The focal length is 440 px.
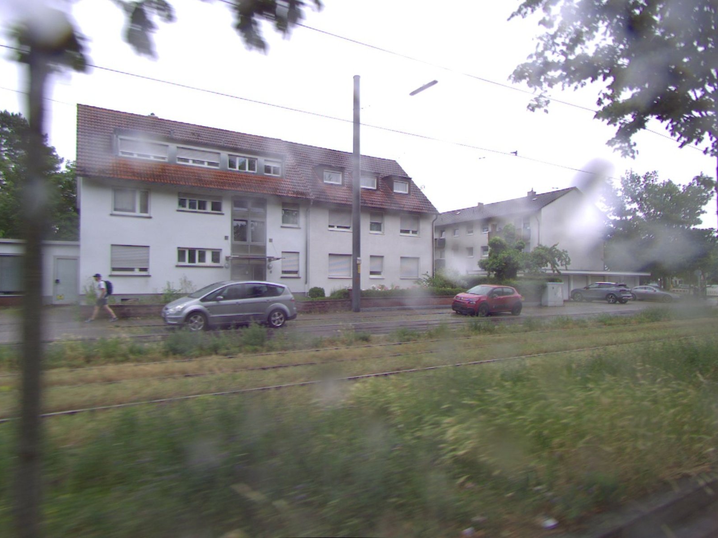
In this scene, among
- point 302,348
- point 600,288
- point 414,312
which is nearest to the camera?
point 302,348

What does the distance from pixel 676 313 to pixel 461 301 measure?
9856 millimetres

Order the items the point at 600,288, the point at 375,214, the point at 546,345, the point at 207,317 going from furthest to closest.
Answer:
the point at 600,288 → the point at 375,214 → the point at 207,317 → the point at 546,345

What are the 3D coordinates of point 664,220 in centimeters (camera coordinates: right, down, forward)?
(3088, -470, 4652)

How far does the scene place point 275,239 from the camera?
25583 mm

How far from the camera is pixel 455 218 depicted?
187 ft

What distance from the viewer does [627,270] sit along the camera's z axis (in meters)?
44.5

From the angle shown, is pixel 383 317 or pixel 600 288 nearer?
pixel 383 317

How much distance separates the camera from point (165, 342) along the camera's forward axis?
30.6ft

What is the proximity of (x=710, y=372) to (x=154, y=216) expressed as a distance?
22.3 metres

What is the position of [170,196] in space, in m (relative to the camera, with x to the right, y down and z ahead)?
(-9.78, -3.62, 22.40)

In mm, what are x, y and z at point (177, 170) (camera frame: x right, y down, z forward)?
(-9560, -5009, 22822)

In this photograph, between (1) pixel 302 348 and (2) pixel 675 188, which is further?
(2) pixel 675 188

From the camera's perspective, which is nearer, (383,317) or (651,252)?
(383,317)

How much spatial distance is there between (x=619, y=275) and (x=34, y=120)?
51.1m

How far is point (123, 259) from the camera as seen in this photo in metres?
21.3

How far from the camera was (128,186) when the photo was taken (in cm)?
2147

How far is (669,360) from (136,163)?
22.9 m

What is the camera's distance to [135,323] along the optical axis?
586 inches

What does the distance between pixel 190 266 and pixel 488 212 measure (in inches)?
1535

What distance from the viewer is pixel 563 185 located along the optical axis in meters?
51.6

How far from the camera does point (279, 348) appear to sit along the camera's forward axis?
34.0 ft

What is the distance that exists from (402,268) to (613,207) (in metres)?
30.0
